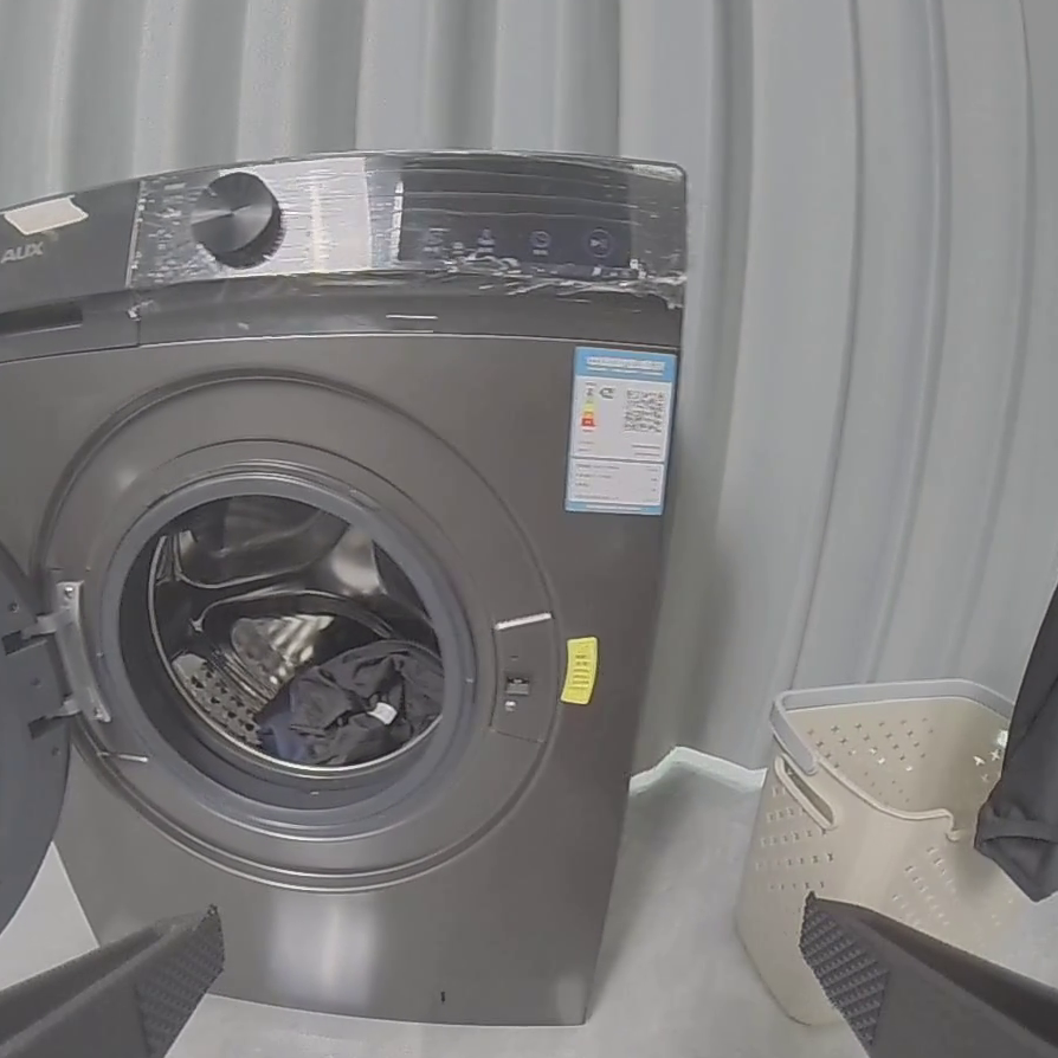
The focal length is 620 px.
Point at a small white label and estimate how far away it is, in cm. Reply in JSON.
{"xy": [621, 392], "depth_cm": 39.2}
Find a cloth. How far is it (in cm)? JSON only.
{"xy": [353, 707], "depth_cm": 63.8}
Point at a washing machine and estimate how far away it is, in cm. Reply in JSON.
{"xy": [275, 606], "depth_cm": 78.5}
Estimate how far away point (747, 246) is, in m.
0.870
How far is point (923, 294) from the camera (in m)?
0.819
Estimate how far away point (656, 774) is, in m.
1.143
